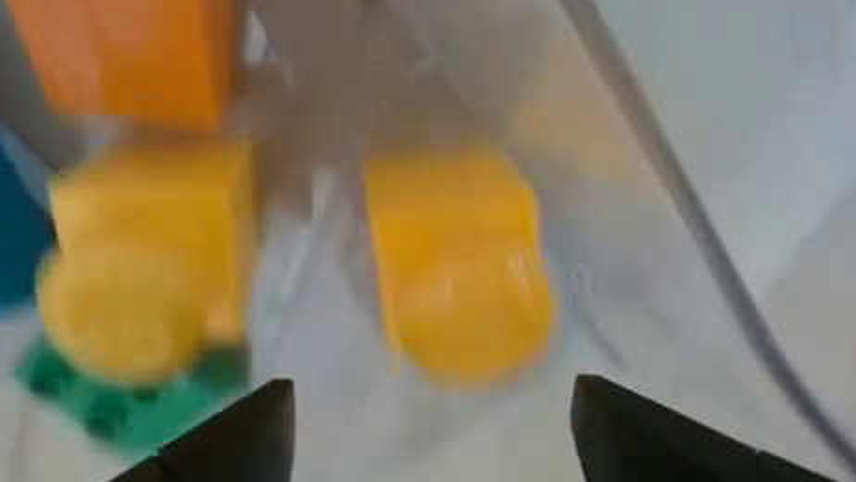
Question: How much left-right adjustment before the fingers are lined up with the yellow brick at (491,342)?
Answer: Right: 10 mm

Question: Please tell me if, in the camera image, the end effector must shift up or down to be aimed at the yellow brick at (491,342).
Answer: Up

